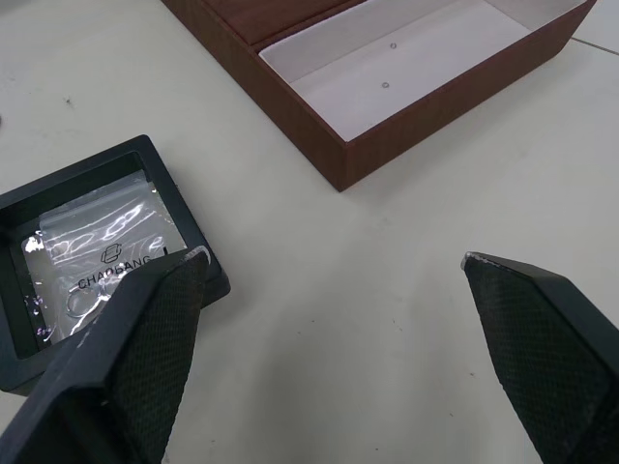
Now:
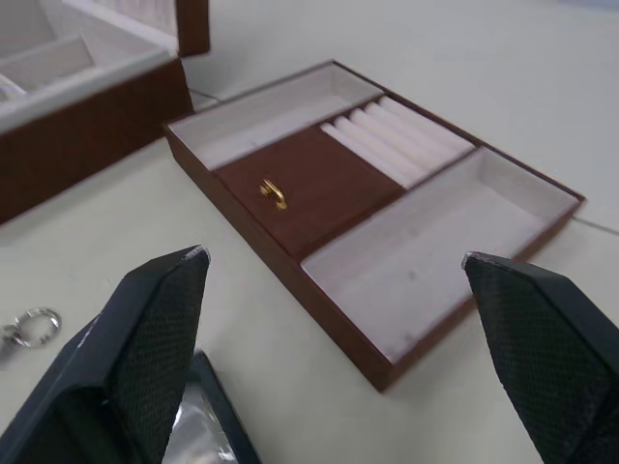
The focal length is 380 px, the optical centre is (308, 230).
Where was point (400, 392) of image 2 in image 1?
[360, 192]
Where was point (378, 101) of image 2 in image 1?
out of view
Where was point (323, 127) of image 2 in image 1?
out of view
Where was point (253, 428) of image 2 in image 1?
[202, 218]
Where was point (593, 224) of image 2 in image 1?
[596, 49]
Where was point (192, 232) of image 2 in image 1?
[145, 37]
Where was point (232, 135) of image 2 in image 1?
out of view
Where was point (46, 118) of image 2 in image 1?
out of view
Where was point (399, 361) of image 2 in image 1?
[356, 139]
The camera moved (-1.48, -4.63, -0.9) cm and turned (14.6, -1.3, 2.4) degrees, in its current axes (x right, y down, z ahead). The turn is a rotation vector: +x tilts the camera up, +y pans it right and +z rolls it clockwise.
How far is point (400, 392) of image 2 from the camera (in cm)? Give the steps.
In image 1: (360, 192)
Lens distortion: small
Without the rotation = (360, 192) rotated by (-14.6, 1.3, -2.4) degrees = (370, 287)
Parallax in y = 287 − 392 = -105 px
Pixels from centre = 287 − 230 = 57 px
Depth = (focal length × move down − pixels from centre × move ahead) ÷ parallax = (380 × (-4.63) − 57 × (-0.9)) ÷ (-105) = (-1759.4 − (-51.3)) ÷ (-105) = -1708.1 ÷ (-105) = 16.3 cm
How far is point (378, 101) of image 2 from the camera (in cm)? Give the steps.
In image 1: out of view, so can't triangulate
Depth by eye ≈ 27.6 cm
